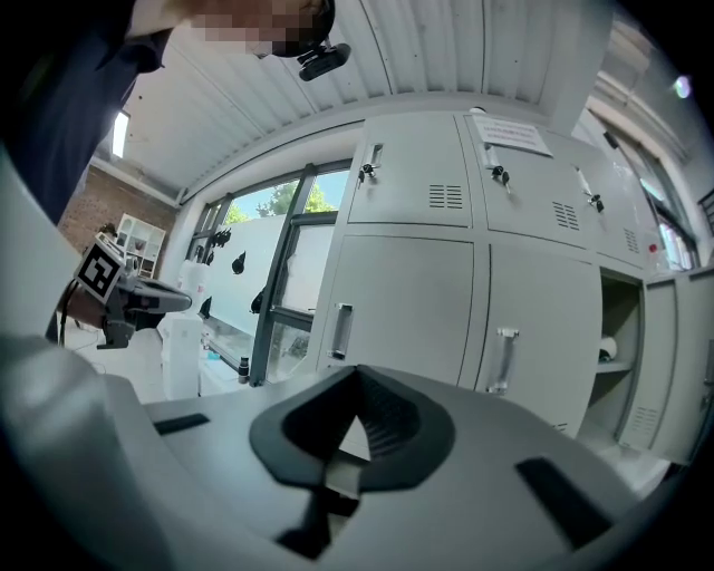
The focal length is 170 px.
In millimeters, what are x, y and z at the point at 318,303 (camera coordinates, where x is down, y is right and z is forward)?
(44, -80, 345)

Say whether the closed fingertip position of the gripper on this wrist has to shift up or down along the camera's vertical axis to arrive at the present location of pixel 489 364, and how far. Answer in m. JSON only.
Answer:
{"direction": "down", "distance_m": 0.079}

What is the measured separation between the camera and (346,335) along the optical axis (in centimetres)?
30.8

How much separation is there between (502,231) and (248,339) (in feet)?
6.83

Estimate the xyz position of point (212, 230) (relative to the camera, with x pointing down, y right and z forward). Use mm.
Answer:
(-808, -2220, 2060)

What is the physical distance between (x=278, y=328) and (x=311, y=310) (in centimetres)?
39.4

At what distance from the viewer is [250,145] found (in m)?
1.51

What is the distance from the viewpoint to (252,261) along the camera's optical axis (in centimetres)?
158.4

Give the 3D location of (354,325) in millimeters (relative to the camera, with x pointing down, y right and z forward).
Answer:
(79, -5, 307)

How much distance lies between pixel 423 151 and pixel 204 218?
12.537ft

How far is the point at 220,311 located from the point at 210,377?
0.81m

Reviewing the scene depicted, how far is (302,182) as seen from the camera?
1.47 m

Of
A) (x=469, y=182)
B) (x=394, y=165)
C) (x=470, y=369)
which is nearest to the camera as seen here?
(x=470, y=369)

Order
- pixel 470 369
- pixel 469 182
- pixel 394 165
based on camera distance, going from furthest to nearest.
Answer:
pixel 394 165 > pixel 469 182 > pixel 470 369

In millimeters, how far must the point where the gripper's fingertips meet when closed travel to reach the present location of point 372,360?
197

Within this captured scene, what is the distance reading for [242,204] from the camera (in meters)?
2.01

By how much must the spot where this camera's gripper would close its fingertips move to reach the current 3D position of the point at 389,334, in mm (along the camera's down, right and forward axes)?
(36, 64, 176)

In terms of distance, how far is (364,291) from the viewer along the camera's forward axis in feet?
1.04

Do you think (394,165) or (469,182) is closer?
(469,182)

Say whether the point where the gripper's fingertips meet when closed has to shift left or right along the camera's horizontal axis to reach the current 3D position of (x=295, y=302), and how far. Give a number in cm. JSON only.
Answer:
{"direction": "left", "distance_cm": 48.4}

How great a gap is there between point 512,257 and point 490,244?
0.05 metres

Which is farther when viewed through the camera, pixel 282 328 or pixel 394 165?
pixel 282 328

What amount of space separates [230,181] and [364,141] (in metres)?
2.55

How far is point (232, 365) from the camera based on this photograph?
1335 mm

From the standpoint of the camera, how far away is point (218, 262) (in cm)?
186.6

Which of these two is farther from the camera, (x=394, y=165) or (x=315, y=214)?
(x=315, y=214)

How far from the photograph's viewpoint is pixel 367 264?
32.6 cm
